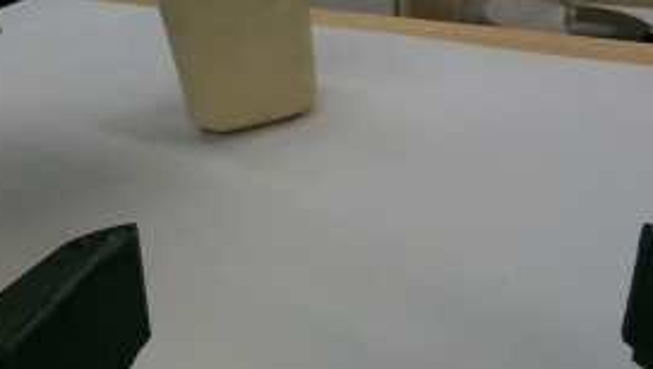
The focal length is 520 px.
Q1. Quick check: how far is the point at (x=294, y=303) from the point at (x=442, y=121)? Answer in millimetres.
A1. 161

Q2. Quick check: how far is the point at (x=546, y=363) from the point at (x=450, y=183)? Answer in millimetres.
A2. 110

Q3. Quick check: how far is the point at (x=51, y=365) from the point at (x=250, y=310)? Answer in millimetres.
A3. 146

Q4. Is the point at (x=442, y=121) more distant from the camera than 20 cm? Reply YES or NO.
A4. YES.

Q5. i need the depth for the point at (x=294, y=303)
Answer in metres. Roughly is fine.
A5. 0.21

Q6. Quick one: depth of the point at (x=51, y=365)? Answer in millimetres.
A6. 68

